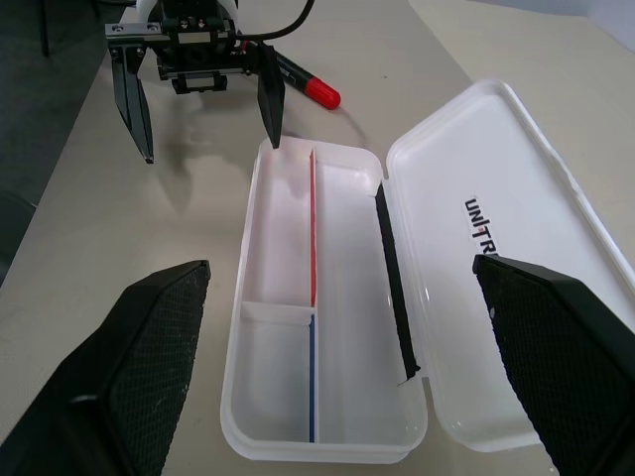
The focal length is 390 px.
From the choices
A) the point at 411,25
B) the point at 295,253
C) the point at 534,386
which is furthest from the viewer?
the point at 411,25

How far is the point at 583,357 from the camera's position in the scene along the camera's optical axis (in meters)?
0.063

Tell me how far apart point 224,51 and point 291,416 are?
21.6cm

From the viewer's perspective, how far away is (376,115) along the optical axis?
0.341 meters

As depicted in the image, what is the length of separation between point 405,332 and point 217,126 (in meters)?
0.200

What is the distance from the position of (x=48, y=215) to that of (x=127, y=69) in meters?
0.096

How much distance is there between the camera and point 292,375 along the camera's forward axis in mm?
196

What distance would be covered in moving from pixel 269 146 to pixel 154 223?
10.2cm

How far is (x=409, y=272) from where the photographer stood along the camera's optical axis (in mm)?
230

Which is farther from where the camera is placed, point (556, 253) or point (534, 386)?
point (556, 253)

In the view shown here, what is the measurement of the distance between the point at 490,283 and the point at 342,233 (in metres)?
0.167

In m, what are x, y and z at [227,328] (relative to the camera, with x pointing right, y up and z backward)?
(-0.044, -0.048, -0.205)

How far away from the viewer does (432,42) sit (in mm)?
476

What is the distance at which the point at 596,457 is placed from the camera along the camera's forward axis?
0.198ft

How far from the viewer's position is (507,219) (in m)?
0.190

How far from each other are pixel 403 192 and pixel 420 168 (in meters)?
0.019

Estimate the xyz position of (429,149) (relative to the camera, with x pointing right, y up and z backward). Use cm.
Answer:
(7.6, 5.7, -25.2)

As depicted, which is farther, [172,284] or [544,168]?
[544,168]

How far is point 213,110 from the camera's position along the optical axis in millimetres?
306

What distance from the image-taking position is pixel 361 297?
0.763 feet

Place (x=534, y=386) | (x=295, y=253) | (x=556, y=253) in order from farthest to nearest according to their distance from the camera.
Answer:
1. (x=295, y=253)
2. (x=556, y=253)
3. (x=534, y=386)

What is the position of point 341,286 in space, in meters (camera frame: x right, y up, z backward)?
(0.018, -0.029, -0.235)
